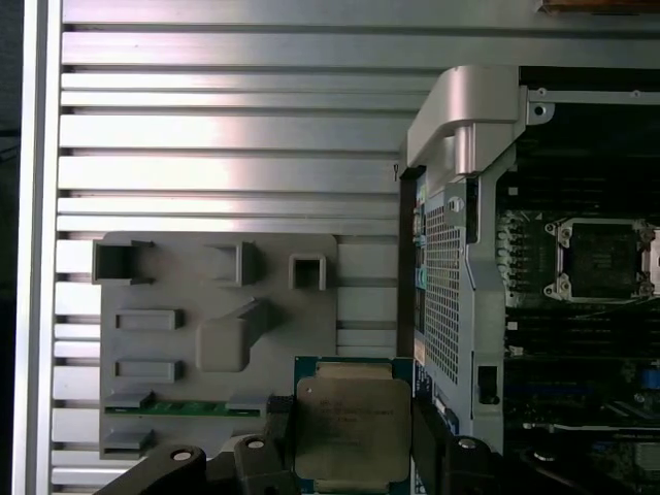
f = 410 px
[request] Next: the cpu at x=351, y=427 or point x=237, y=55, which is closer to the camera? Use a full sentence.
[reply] Of the cpu at x=351, y=427 and point x=237, y=55, the shallower in depth is the cpu at x=351, y=427.
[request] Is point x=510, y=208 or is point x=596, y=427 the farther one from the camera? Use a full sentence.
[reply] Between point x=510, y=208 and point x=596, y=427, the greater distance from the camera belongs to point x=510, y=208.
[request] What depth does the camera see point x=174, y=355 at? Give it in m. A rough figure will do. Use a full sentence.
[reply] From where the picture was taken, point x=174, y=355 is about 0.38 meters away.
